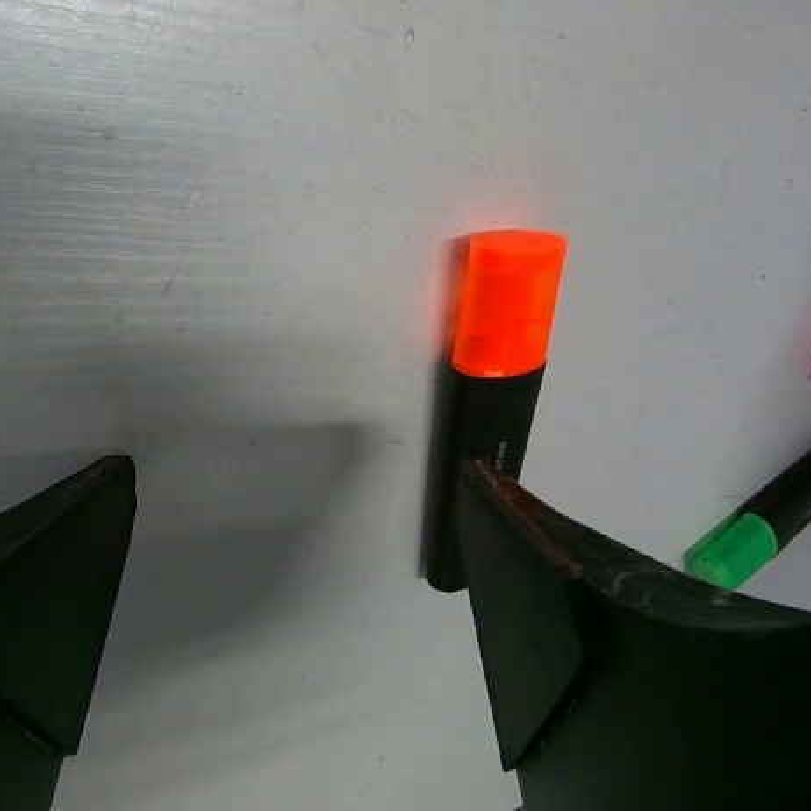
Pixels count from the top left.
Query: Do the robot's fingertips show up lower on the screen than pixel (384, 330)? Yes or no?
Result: Yes.
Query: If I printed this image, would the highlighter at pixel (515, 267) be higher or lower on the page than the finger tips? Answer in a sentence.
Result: The highlighter at pixel (515, 267) is higher in the image.
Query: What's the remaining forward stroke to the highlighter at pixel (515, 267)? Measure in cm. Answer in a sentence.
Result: I'd say 4 centimeters.
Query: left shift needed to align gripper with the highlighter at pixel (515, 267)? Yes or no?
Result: No
